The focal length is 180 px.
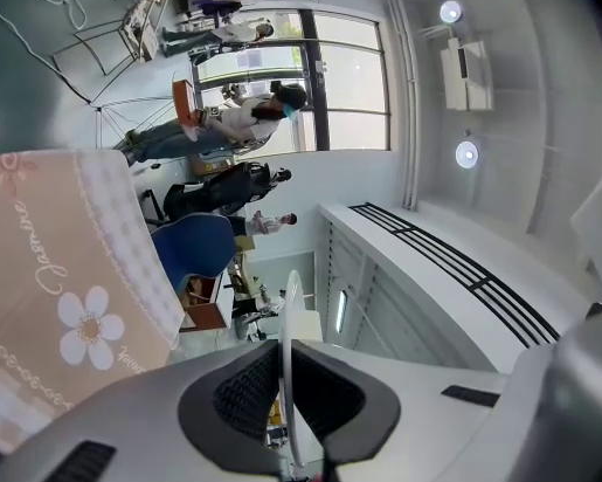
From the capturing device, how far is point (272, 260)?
4.291 metres

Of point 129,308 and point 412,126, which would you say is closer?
point 129,308

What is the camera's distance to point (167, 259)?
2.976 feet

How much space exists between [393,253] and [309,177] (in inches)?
96.34

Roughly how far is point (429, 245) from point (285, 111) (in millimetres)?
2609

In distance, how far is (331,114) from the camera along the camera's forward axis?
3.473 meters

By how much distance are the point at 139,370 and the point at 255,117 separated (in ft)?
4.968

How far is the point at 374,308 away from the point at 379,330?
1.221ft

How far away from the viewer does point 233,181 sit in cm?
117.6

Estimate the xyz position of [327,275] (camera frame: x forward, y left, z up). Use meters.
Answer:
(4.835, -0.756, -0.952)

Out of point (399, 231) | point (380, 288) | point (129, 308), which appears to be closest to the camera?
point (129, 308)

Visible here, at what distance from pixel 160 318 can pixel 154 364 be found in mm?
143

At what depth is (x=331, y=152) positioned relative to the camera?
3619 millimetres

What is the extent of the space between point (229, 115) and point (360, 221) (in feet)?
7.974

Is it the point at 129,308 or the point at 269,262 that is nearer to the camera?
the point at 129,308

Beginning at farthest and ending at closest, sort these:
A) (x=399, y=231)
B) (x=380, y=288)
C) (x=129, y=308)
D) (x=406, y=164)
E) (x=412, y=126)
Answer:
(x=406, y=164) → (x=412, y=126) → (x=399, y=231) → (x=380, y=288) → (x=129, y=308)

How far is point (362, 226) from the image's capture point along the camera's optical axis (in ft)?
9.026

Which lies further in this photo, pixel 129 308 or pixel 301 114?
pixel 301 114

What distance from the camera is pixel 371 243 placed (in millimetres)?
2223

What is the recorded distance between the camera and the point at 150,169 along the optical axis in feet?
4.331

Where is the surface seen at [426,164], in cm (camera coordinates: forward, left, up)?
(377.4, -307.8, 189.3)

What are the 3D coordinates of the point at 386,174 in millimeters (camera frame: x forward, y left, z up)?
(4057, -2090, 1617)

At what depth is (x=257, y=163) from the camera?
120.8 cm
